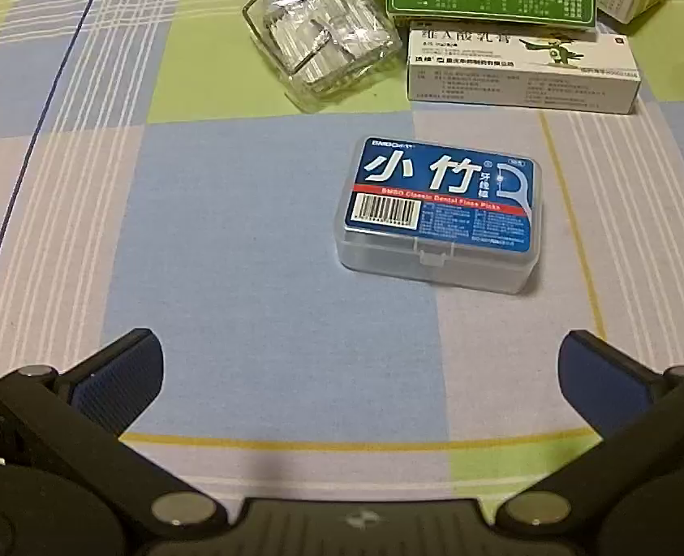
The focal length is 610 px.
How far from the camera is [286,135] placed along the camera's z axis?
1.008ft

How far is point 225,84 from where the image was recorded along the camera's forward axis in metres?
0.33

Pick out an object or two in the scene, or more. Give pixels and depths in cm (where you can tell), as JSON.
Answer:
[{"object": "white medicine box", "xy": [523, 70], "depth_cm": 28.4}, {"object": "blue label", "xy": [443, 212], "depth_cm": 24.1}, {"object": "checked tablecloth", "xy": [228, 192], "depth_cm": 29.3}, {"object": "crumpled clear bag", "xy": [320, 36]}]

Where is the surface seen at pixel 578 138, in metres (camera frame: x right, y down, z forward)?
(0.124, -0.071, 0.294)

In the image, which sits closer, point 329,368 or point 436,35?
point 329,368

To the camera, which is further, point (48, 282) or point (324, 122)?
point (324, 122)

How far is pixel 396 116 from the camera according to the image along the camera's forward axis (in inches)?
12.17

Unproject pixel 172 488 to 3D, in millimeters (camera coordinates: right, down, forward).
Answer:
(-20, 26, 69)

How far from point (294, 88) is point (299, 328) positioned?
137 mm

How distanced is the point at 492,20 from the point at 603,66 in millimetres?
67

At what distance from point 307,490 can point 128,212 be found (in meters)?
0.16

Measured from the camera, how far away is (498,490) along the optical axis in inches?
8.67

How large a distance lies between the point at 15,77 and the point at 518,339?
347 millimetres

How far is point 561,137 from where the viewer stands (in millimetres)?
295

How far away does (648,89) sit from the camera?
0.31 m

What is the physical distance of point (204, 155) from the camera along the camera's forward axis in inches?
12.02

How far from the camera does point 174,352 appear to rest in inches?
10.05
